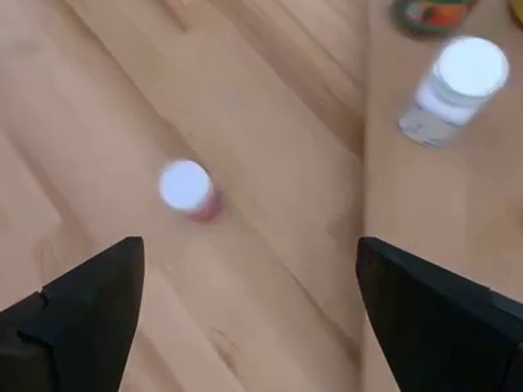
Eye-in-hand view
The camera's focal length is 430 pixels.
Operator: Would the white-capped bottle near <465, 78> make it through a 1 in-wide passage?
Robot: No.
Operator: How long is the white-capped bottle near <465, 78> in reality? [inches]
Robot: It measures roughly 3.4 in.
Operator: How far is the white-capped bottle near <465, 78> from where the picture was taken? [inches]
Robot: 10.1 in, roughly.
